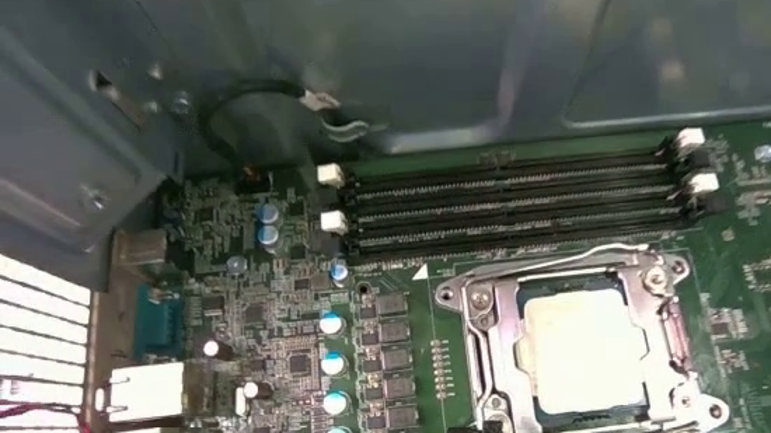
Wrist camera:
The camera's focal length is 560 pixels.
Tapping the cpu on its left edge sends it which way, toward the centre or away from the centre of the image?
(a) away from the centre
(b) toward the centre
(a) away from the centre
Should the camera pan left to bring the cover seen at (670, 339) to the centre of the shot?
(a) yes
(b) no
(b) no
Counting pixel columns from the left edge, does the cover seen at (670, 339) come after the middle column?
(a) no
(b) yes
(b) yes
